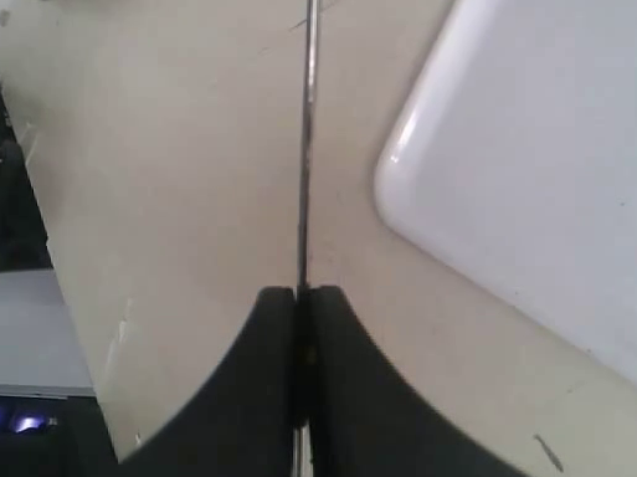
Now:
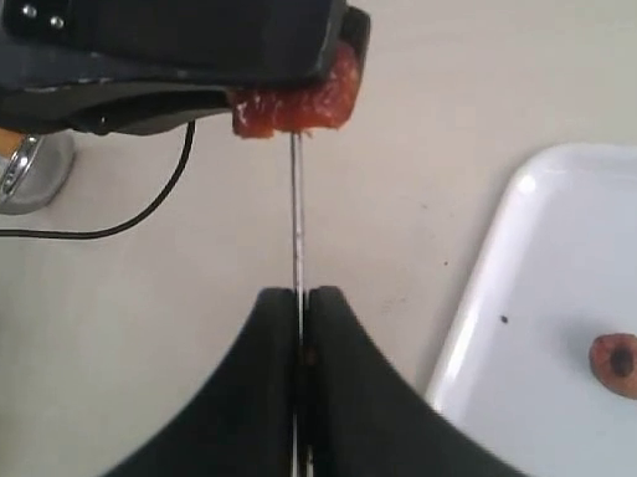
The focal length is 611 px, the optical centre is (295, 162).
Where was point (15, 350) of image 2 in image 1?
[62, 105]
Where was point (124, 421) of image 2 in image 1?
[165, 123]
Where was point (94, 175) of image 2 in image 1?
out of view
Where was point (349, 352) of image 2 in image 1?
on the gripper
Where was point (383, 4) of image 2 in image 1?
out of view
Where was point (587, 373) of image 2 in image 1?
out of view
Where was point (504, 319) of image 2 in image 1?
out of view
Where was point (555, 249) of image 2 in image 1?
out of view
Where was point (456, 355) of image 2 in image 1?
out of view
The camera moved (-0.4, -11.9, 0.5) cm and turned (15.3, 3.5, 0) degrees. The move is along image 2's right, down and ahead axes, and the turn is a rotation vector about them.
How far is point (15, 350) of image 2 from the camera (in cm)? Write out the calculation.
Match in image 1: (62, 105)
Lens distortion: small
Without the rotation = (62, 105) rotated by (-15.3, -3.5, 0) degrees = (15, 270)
Shift in y = 270 - 350 = -80 px
Pixels from centre = 270 - 162 = 108 px
Depth = (focal length * move down - pixels from centre * move ahead) / shift = (611 * (-11.9) - 108 * 0.5) / (-80) = (-7270.9 - 54) / (-80) = -7324.9 / (-80) = 91.6 cm
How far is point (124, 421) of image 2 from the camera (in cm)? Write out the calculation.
Match in image 1: (165, 123)
Lens distortion: small
Without the rotation = (165, 123) rotated by (-15.3, -3.5, 0) degrees = (122, 289)
Shift in y = 289 - 421 = -132 px
Pixels from centre = 289 - 162 = 127 px
Depth = (focal length * move down - pixels from centre * move ahead) / shift = (611 * (-11.9) - 127 * 0.5) / (-132) = (-7270.9 - 63.5) / (-132) = -7334.4 / (-132) = 55.6 cm
